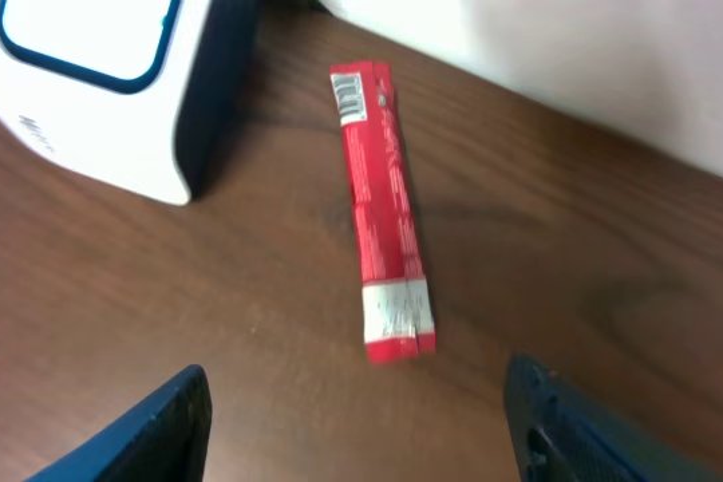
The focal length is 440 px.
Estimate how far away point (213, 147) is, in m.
0.227
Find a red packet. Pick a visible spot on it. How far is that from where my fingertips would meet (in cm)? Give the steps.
Where the fingertips would meet: pixel (345, 398), depth ≈ 9.5 cm
Red packet: pixel (396, 305), depth ≈ 19.9 cm
Forward = object depth - fingertip depth = 19.9 - 9.5 = 10.4 cm
Right of the fingertips ≈ 2.3 cm
Down from the fingertips ≈ -0.4 cm
Total distance = √(forward² + right² + down²) = √(10.4² + 2.3² + (-0.4)²) = 10.7 cm
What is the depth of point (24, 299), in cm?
20.8
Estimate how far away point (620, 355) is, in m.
0.207
